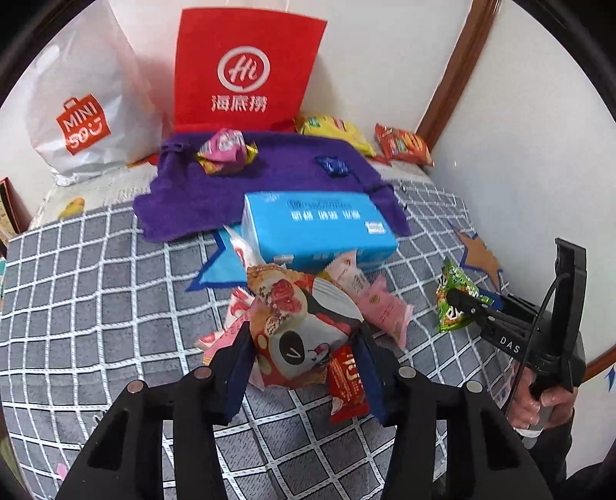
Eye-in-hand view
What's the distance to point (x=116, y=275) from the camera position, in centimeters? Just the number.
19.5
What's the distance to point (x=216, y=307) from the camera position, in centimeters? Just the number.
21.1
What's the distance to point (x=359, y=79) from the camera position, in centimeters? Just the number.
43.2
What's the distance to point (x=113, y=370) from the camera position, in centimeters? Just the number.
14.4
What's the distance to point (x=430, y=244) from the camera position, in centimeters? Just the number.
35.0
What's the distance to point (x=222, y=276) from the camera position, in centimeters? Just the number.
23.0
